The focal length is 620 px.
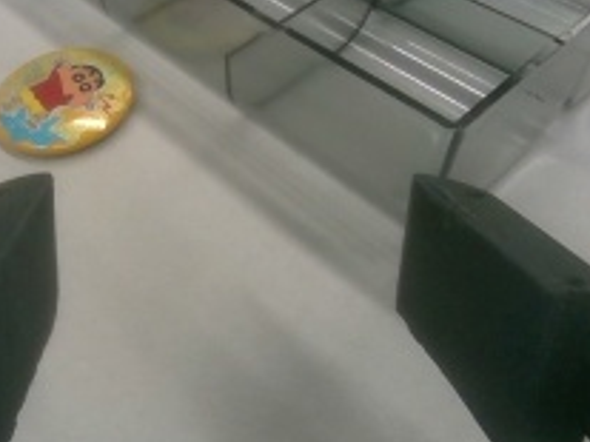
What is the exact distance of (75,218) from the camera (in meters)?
0.155

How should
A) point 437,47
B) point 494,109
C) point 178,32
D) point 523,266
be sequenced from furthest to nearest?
point 437,47 > point 178,32 > point 494,109 > point 523,266

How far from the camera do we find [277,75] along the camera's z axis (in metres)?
0.142

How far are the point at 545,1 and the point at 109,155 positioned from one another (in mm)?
148

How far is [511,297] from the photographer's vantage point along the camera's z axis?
7.4 cm

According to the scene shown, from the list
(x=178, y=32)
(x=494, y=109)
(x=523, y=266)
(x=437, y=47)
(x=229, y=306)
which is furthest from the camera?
(x=437, y=47)

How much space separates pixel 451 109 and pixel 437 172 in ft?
0.202

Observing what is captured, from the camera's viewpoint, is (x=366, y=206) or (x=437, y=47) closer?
(x=366, y=206)

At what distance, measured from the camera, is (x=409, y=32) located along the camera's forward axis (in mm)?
195

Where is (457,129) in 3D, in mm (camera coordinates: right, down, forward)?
(28, -16, 115)

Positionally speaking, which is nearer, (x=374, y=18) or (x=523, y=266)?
(x=523, y=266)

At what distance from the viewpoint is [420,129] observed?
0.120 m

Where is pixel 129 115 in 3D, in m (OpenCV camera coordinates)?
(-0.049, -0.031, 0.176)

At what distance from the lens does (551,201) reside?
0.166 metres

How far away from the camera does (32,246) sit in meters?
0.075

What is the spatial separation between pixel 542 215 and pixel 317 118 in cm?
6.1

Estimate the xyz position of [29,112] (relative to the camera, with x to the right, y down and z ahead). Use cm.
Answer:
(-7.6, -3.1, 16.7)

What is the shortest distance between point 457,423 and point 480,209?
6.5 centimetres

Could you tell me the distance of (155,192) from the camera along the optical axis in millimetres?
161

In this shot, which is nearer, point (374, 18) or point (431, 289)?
point (431, 289)

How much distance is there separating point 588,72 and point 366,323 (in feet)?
0.285

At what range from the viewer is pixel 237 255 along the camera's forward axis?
0.497ft

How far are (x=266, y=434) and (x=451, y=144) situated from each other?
6.7 centimetres
